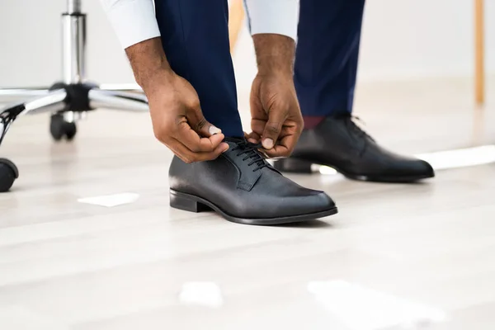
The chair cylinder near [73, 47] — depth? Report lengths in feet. 9.1 ft
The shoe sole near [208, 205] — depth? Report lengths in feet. 6.6 ft
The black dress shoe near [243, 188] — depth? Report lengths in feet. 6.4 ft
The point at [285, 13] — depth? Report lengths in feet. 6.7 ft
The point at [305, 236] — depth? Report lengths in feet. 6.1 ft
